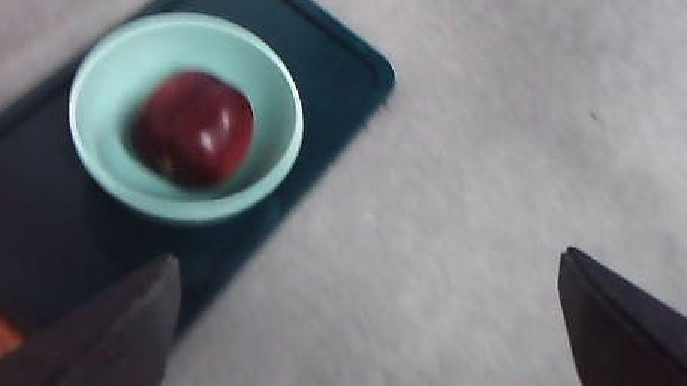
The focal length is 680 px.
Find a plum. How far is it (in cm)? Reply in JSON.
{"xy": [193, 127], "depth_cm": 37.2}
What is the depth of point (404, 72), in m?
0.497
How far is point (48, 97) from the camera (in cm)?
41.4
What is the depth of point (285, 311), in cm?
38.6
